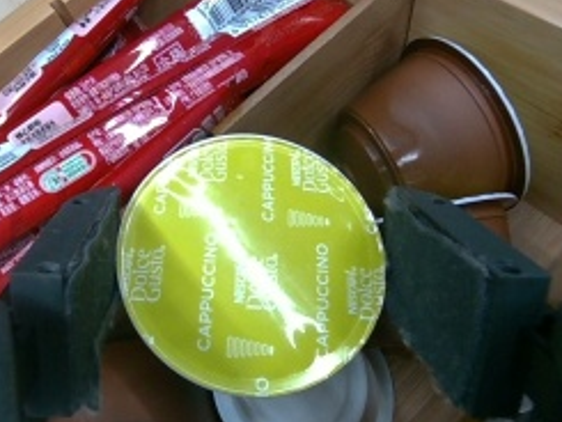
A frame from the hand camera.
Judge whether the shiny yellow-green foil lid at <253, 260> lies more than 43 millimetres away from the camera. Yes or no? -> yes
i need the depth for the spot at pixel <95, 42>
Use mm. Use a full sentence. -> The spot at pixel <95, 42> is at a depth of 126 millimetres.
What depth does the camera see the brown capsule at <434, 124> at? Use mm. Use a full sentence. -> The brown capsule at <434, 124> has a depth from the camera of 126 millimetres.
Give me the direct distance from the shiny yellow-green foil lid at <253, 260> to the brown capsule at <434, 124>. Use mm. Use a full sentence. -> Measured in 3D, the distance from the shiny yellow-green foil lid at <253, 260> to the brown capsule at <434, 124> is 65 millimetres.
